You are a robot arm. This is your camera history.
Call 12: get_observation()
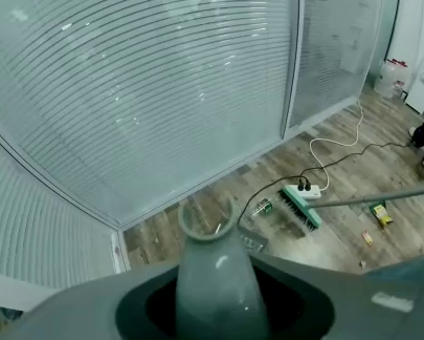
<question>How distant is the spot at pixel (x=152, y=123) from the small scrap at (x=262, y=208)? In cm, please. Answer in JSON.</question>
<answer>{"result_cm": 66.8}</answer>
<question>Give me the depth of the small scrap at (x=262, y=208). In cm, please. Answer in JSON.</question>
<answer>{"result_cm": 79.8}</answer>
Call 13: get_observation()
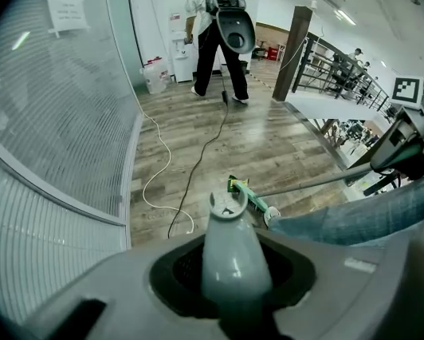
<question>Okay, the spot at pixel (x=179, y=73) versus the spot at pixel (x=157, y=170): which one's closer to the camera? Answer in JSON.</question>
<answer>{"result": "spot at pixel (x=157, y=170)"}</answer>
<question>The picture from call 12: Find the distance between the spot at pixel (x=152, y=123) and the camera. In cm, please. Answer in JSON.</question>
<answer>{"result_cm": 59.0}</answer>
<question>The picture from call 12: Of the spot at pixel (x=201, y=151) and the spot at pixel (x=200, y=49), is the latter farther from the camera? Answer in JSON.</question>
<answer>{"result": false}</answer>
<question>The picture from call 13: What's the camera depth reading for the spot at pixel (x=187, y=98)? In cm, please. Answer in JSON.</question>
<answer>{"result_cm": 148.3}</answer>
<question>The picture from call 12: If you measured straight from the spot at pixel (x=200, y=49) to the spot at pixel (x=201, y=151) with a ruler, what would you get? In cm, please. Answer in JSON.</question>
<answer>{"result_cm": 46.6}</answer>
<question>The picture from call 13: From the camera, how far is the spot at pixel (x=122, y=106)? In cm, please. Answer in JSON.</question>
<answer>{"result_cm": 87.7}</answer>
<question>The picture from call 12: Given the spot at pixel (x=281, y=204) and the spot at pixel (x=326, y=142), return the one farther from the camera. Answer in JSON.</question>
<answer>{"result": "spot at pixel (x=326, y=142)"}</answer>
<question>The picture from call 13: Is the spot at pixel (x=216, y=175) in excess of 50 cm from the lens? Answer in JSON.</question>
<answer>{"result": true}</answer>
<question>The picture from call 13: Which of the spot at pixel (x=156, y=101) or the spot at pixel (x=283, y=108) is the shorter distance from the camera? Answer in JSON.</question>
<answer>{"result": "spot at pixel (x=283, y=108)"}</answer>
